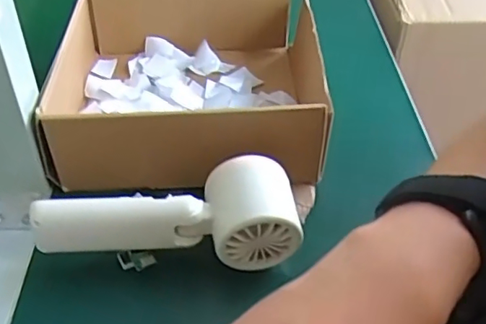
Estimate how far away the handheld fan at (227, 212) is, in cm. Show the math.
Edge pixels: (37, 250), (293, 195)
Real size ≈ 16.7 cm
Apparent size = √((293 − 37)² + (250 − 195)²) = 262 px
Focal length ≈ 550 px
Distance = focal length × real size / apparent size = 550 × 16.7 / 262 = 35.1 cm
